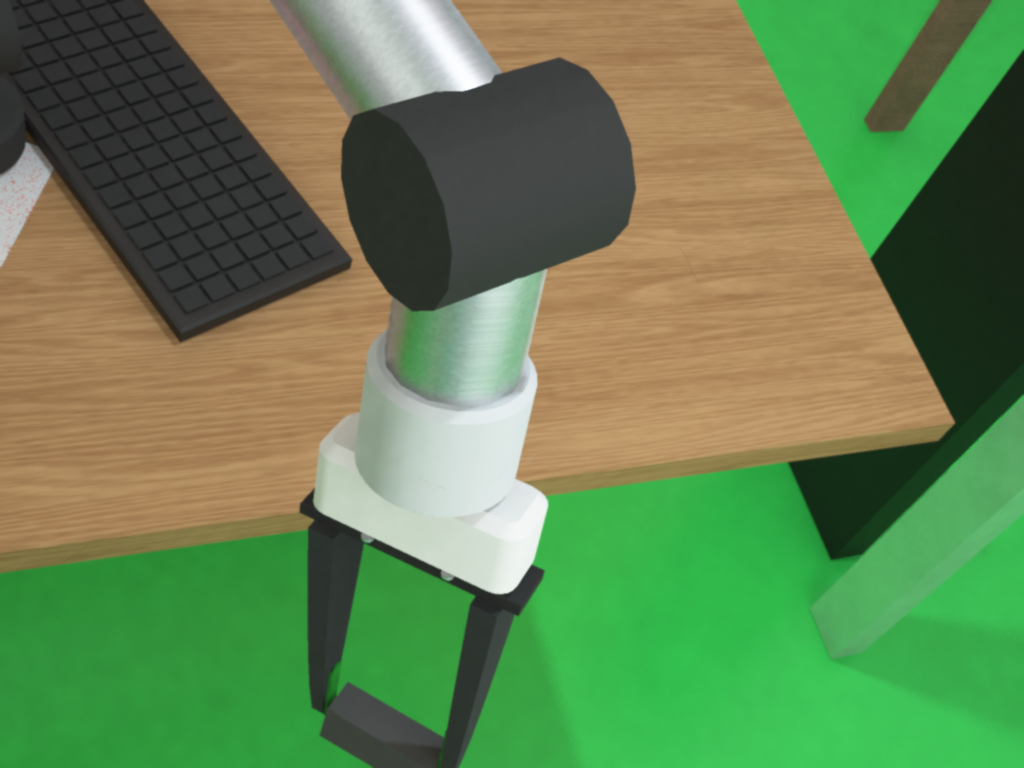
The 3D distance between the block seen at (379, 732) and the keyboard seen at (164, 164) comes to 18.7 inches.
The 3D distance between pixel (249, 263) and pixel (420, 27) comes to 19.4 inches.
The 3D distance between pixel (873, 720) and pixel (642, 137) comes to 40.3 inches.
